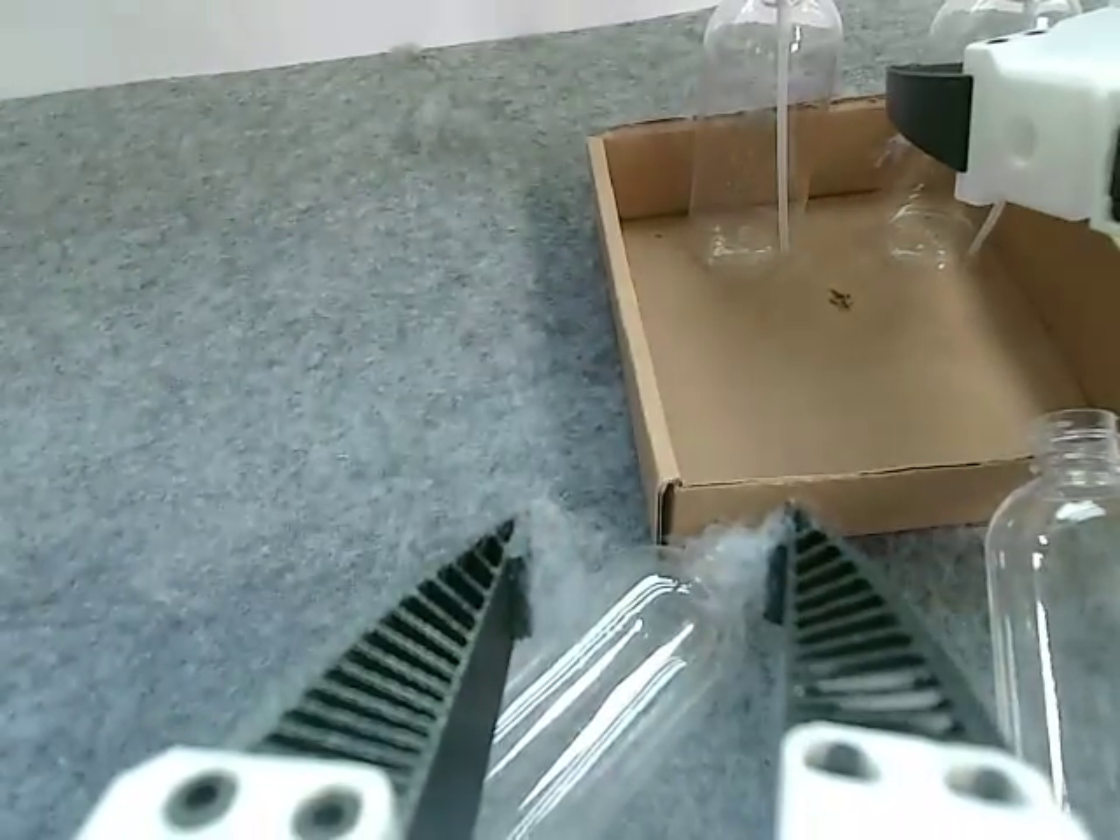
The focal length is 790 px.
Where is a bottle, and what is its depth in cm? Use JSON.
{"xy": [772, 51], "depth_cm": 23.8}
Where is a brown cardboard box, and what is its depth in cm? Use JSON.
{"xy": [868, 389], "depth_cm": 26.4}
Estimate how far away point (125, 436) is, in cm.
27.3
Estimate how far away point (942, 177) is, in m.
0.316
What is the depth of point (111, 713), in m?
0.217
